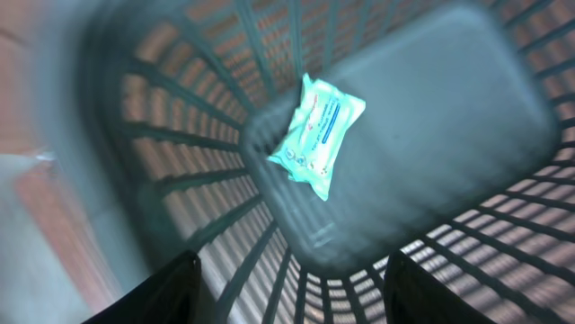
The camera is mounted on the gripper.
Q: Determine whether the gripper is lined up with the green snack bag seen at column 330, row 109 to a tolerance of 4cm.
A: no
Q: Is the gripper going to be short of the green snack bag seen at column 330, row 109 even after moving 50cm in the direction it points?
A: no
